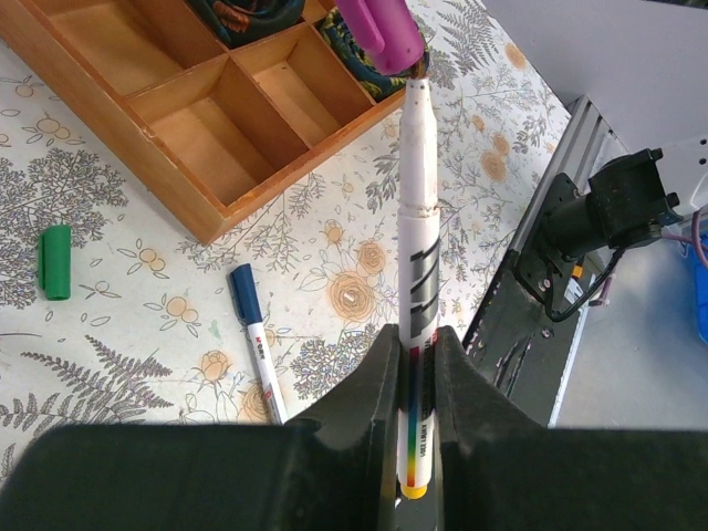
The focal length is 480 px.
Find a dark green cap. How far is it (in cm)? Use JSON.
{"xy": [56, 235], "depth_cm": 26.3}
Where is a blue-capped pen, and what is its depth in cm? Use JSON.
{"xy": [242, 277], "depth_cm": 32.1}
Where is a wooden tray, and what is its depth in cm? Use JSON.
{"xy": [219, 118], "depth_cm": 35.4}
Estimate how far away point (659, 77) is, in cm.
70.1
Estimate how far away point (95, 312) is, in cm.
27.2
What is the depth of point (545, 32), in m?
0.716
